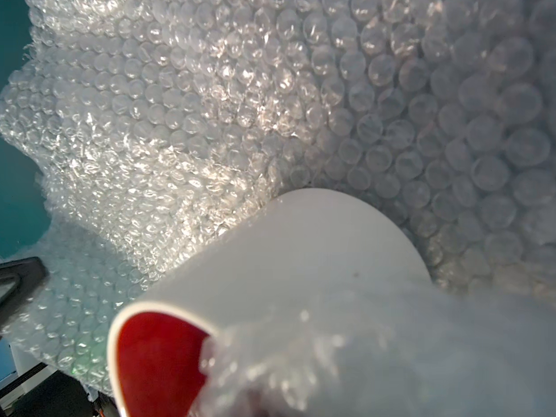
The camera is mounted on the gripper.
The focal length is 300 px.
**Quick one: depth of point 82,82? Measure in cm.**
about 15.8 cm

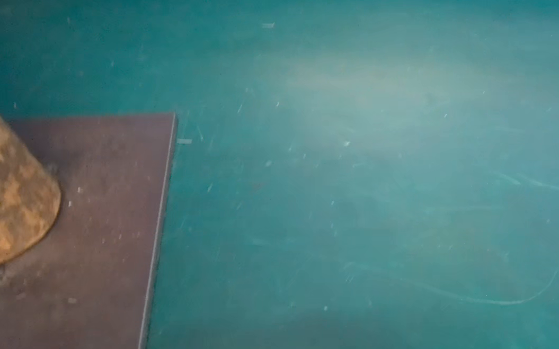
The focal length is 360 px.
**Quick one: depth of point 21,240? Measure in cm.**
about 18.7 cm

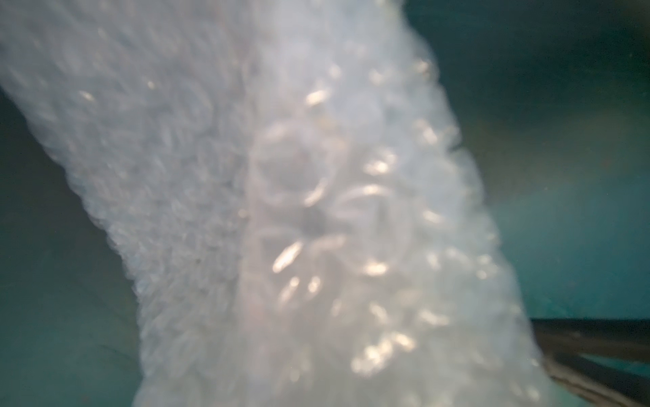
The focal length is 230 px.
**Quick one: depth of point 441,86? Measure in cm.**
about 9.8 cm

